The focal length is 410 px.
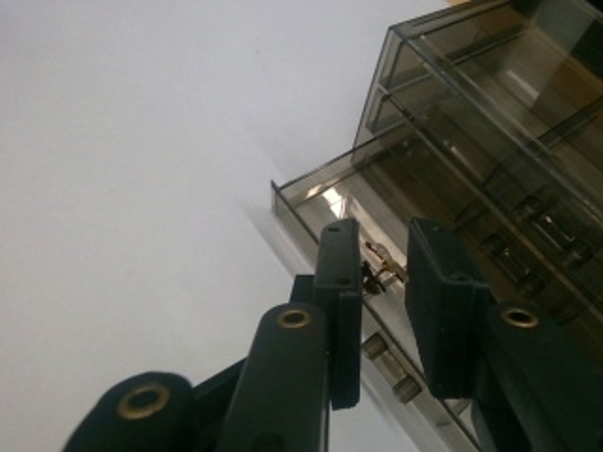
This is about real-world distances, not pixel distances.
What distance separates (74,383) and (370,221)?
173 mm

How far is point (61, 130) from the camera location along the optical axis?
0.267m

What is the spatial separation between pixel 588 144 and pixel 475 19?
4.22 inches

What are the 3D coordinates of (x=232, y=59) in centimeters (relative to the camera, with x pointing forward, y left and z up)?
(31.6, 5.1, 12.7)

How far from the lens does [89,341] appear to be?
0.676 ft

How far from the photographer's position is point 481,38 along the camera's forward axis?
220mm

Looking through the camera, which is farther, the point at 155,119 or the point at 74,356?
the point at 155,119

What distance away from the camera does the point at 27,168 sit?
0.825 feet

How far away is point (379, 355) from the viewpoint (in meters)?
0.198

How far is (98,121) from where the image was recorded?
0.900ft

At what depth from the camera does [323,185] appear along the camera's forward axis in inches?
10.13

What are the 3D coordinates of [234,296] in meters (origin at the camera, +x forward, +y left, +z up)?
(0.223, 0.035, -0.038)

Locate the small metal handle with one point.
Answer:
[383,270]

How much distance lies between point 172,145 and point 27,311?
0.121 meters

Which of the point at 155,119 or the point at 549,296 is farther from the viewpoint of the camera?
the point at 155,119

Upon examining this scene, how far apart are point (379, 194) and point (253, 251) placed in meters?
0.088

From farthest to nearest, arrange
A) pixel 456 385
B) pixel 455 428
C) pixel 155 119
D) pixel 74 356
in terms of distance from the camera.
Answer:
1. pixel 155 119
2. pixel 74 356
3. pixel 455 428
4. pixel 456 385

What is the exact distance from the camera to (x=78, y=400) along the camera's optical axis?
0.633 ft
